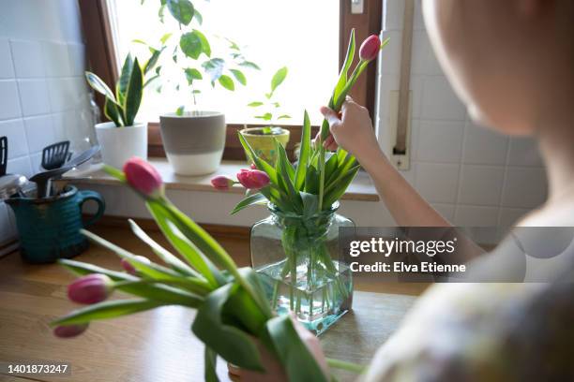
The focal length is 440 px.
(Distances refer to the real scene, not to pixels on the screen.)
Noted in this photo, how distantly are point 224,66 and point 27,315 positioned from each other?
25.4 inches

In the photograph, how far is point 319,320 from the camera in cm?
55

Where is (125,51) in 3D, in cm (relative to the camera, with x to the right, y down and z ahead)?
(-46, -40, 124)

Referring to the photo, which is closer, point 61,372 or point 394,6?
point 61,372

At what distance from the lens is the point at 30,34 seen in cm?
104

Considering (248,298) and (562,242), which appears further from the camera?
(248,298)

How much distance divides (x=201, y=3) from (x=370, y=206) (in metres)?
0.66

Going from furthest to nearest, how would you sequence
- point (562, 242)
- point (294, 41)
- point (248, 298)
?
point (294, 41) > point (248, 298) > point (562, 242)

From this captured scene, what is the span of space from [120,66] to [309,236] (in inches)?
38.2

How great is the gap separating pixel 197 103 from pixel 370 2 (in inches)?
20.0

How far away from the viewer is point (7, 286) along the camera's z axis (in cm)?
85

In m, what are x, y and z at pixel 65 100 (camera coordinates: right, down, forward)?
(-0.59, -0.24, 1.16)

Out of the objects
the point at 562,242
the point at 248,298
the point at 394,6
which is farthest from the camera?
the point at 394,6

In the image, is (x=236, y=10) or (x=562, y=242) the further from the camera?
(x=236, y=10)

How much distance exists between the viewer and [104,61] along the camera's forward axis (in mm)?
1218

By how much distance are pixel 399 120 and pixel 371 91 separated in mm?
162

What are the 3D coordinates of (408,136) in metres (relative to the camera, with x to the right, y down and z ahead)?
(0.26, -0.12, 0.93)

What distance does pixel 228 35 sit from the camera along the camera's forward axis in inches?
44.1

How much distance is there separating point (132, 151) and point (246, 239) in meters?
0.36

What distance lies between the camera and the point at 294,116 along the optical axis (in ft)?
3.77

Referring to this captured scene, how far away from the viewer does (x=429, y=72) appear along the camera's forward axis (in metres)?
0.89

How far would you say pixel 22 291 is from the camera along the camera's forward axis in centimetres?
82

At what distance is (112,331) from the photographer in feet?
2.22
